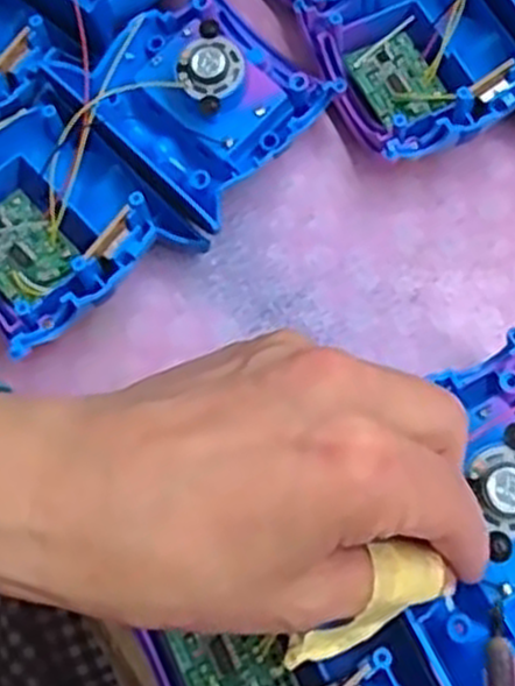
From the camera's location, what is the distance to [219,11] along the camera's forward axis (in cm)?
36.3

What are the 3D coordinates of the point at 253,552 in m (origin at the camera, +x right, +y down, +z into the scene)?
(-0.001, 0.046, 0.221)

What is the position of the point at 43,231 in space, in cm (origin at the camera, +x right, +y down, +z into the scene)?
(-8.0, -4.3, 33.5)

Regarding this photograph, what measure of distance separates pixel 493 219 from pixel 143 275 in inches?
5.50

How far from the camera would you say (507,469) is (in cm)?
28.3

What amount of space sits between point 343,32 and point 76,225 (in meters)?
0.135

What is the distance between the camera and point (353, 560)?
0.831 feet

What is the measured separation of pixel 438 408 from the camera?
25.3 cm

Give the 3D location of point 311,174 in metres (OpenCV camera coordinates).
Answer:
(0.022, -0.070, 0.364)

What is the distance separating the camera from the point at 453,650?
0.294m

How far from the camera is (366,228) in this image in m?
0.355

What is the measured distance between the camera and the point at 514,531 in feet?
0.932

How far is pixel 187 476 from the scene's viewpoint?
223mm

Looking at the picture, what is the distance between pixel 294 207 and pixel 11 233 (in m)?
0.111

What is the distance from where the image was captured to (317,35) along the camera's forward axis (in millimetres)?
356
